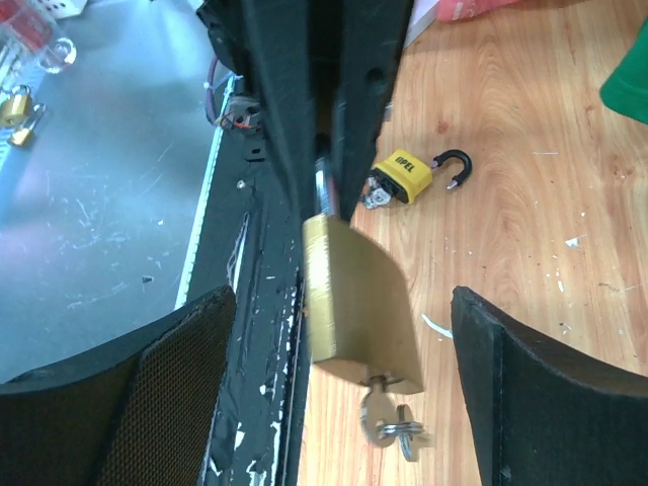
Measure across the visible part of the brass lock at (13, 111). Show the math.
Physical span ≈ 6.7 cm
Endpoints: (1, 127), (30, 90)
Apparent span = √((30 - 1)² + (127 - 90)²) = 47 px
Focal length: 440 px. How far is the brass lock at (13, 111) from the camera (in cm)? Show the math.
Depth = focal length · physical span / apparent span = 440 · 6.7 / 47 = 62.7 cm
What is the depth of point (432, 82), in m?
0.48
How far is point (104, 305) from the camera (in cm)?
45.8
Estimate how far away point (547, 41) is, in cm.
46.3
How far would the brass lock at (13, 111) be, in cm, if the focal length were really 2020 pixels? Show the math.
Depth = focal length · physical span / apparent span = 2020 · 6.7 / 47 = 288.0 cm
